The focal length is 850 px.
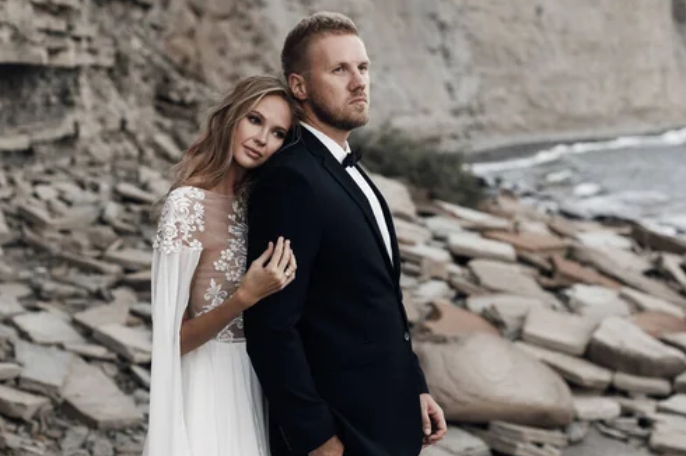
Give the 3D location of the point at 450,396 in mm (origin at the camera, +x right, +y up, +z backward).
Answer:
(604, -952, -4764)

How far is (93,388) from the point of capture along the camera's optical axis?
4773 millimetres

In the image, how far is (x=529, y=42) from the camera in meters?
32.2

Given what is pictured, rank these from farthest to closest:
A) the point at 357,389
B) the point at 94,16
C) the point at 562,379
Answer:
the point at 94,16
the point at 562,379
the point at 357,389

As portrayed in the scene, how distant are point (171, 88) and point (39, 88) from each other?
3212 millimetres

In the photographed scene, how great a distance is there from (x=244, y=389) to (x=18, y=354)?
3.03 metres

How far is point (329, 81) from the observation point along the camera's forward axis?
2346mm

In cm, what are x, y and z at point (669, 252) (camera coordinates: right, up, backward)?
(421, -31, -1081)

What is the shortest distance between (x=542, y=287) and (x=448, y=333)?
2664 millimetres

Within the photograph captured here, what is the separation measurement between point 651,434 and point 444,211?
19.3ft

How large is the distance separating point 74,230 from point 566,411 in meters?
4.70

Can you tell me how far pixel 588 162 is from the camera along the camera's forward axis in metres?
24.8

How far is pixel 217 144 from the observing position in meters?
2.40

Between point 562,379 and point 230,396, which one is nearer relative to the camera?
point 230,396

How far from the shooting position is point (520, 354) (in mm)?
5197

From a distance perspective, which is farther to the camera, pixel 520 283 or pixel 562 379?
pixel 520 283

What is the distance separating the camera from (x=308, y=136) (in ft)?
7.87

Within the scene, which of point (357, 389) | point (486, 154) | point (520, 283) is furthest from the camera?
point (486, 154)

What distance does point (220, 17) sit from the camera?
15488 mm

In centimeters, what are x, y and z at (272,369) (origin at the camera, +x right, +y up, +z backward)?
(-18, -37, -220)

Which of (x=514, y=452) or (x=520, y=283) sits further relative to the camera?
(x=520, y=283)

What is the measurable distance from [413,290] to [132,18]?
7.04 m

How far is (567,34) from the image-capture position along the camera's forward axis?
34.2m
